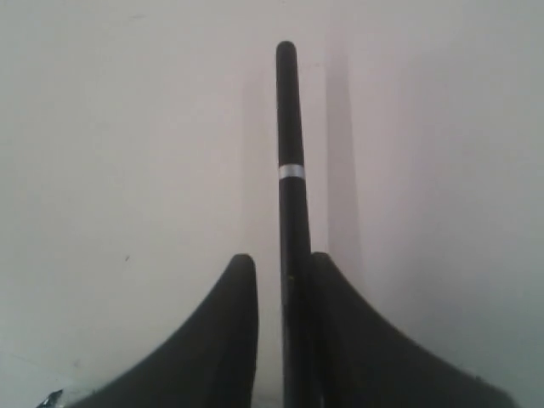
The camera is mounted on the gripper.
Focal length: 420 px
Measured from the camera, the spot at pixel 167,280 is 17 centimetres away.
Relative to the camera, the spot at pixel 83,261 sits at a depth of 19 centimetres.
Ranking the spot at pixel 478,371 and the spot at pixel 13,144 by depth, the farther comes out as the spot at pixel 13,144.
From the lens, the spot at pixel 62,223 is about 20 centimetres away.
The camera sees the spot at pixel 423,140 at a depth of 17 centimetres.
